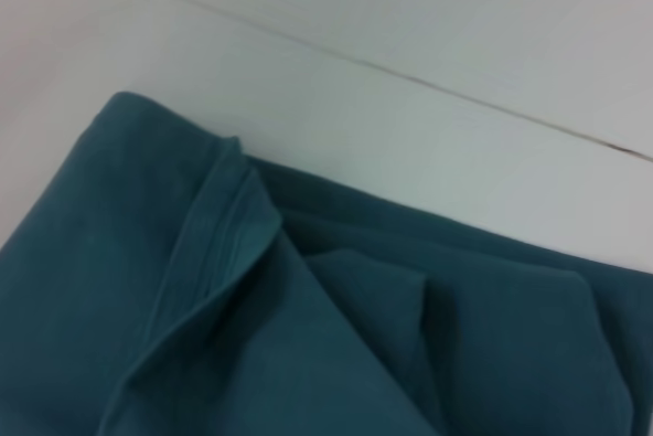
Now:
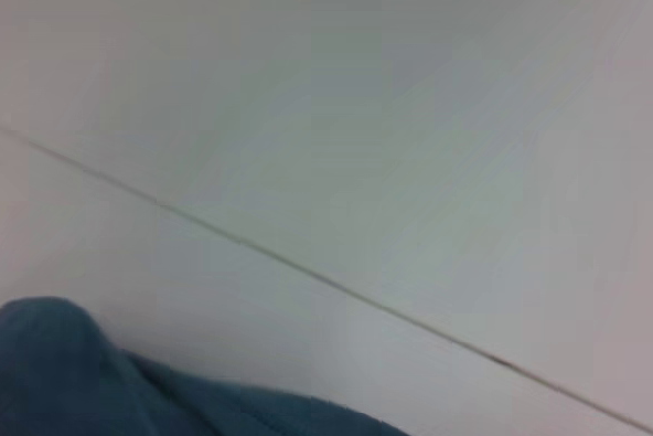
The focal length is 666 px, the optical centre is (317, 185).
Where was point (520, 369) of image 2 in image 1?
[644, 158]
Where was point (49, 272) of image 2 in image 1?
[168, 97]
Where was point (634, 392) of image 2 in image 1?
out of view
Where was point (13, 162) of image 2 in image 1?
[124, 3]
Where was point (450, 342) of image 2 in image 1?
[567, 137]
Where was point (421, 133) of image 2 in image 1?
out of view
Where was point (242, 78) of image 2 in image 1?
out of view
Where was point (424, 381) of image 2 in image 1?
[539, 174]
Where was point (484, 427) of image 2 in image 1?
[605, 212]
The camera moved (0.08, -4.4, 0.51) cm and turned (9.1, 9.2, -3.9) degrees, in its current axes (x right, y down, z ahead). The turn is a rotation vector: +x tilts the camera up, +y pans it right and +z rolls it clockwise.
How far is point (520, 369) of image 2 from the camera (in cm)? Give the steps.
In image 1: (644, 158)
Lens distortion: small
Without the rotation = (644, 158) rotated by (-9.1, -9.2, 3.9) degrees = (520, 280)
Shift in y = 280 - 369 = -89 px
Pixels from centre = 280 - 185 = 95 px
Depth = (focal length * move down - pixels from centre * move ahead) / shift = (666 * (-4.4) - 95 * 0.51) / (-89) = (-2930.4 - 48.45) / (-89) = -2978.85 / (-89) = 33.5 cm
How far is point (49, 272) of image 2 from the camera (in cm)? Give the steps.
In image 1: (168, 97)
Lens distortion: small
Without the rotation = (168, 97) rotated by (-9.1, -9.2, 3.9) degrees = (56, 188)
Shift in y = 188 - 272 = -84 px
Pixels from centre = 188 - 185 = 3 px
Depth = (focal length * move down - pixels from centre * move ahead) / shift = (666 * (-4.4) - 3 * 0.51) / (-84) = (-2930.4 - 1.53) / (-84) = -2931.93 / (-84) = 34.9 cm
